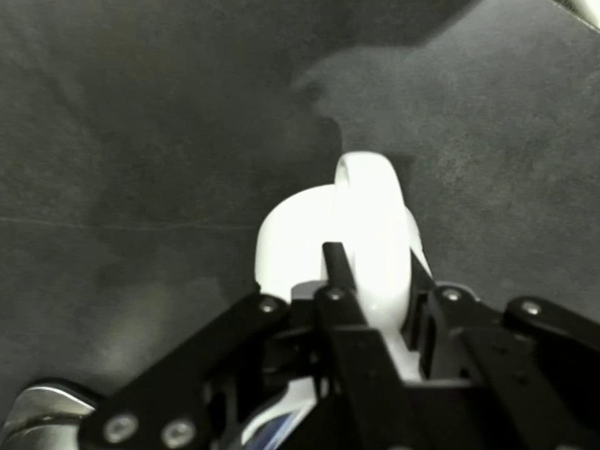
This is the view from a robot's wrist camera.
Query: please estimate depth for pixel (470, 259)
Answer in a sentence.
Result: Seen from the camera, pixel (470, 259) lies at a depth of 26.3 cm.
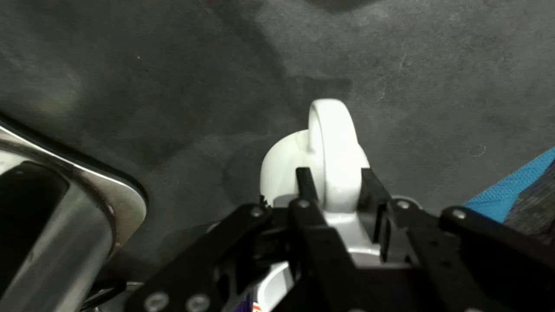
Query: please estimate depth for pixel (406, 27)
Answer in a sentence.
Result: Seen from the camera, pixel (406, 27) lies at a depth of 19.1 cm.
